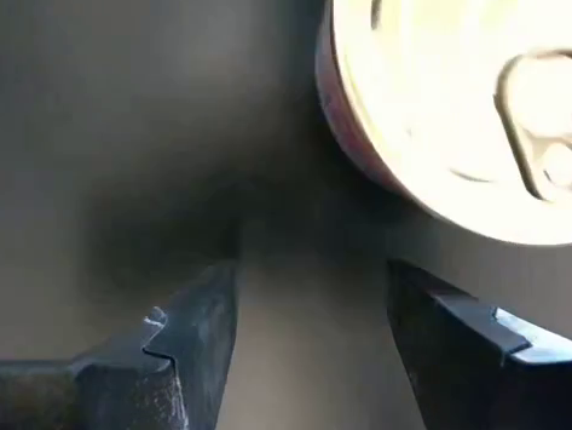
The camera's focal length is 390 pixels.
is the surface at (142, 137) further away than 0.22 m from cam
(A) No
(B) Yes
(A)
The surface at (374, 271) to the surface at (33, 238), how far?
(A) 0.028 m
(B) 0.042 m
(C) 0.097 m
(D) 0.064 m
(C)
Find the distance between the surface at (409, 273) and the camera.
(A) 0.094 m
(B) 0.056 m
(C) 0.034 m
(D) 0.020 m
(A)
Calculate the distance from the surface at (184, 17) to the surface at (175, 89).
0.019 m
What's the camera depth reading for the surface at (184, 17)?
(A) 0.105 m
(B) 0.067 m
(A)
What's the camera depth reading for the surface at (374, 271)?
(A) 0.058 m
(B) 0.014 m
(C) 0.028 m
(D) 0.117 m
(D)
